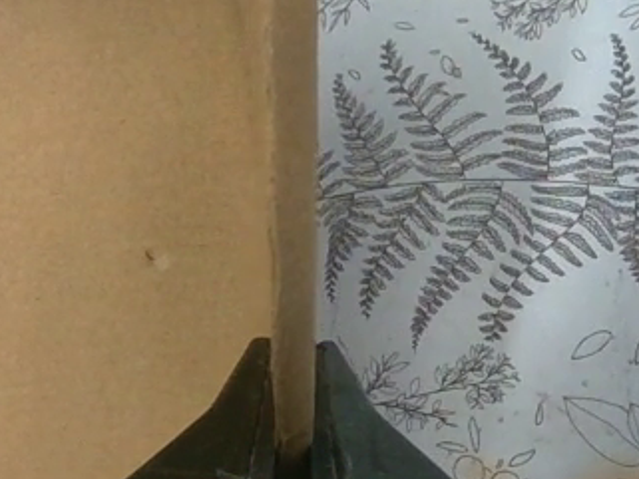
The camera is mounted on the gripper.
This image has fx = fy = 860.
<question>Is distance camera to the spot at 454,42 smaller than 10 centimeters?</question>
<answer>no</answer>
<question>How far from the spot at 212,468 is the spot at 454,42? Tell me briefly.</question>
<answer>Around 21.7 centimeters, point to point.</answer>
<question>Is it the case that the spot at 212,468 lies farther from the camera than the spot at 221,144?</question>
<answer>no</answer>
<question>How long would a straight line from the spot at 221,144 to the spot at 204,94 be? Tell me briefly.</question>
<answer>Roughly 0.9 centimeters.</answer>
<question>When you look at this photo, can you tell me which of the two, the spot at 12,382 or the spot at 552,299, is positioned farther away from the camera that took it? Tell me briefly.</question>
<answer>The spot at 552,299 is further.</answer>
